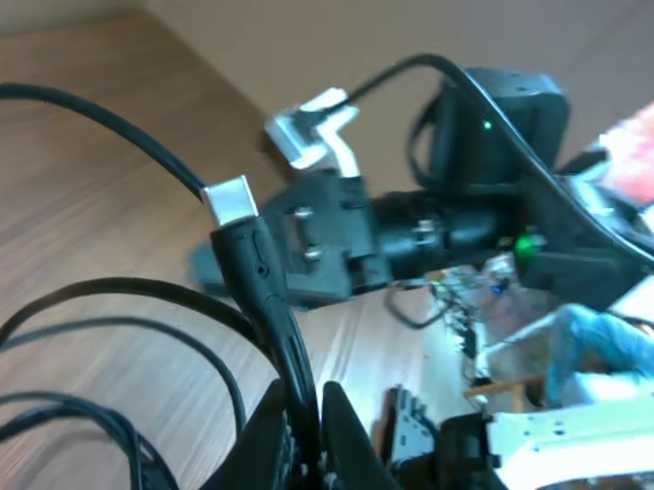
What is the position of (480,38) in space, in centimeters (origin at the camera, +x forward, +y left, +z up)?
(74.1, -25.4, 34.3)

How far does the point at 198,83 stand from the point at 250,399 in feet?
1.899

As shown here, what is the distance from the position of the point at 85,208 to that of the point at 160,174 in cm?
13.1

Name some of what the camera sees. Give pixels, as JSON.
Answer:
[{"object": "silver plug", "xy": [235, 202]}]

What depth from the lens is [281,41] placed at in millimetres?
817

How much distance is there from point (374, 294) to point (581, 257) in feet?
1.753

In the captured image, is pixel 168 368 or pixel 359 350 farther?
pixel 359 350

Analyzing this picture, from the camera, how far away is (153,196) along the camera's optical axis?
57.7cm

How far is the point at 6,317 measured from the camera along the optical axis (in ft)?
1.256

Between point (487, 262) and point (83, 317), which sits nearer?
point (487, 262)

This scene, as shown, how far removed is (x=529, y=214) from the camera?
0.269 metres

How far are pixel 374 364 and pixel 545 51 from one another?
574 mm

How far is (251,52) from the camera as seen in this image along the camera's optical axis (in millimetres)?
842

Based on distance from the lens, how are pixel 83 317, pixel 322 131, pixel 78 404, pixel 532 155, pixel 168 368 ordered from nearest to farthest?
pixel 532 155 → pixel 322 131 → pixel 78 404 → pixel 83 317 → pixel 168 368

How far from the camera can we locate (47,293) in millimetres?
419

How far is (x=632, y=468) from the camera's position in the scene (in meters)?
0.396

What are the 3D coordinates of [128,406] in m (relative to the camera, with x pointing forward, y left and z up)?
(0.409, 0.188, -0.153)

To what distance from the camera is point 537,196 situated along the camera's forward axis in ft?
0.849
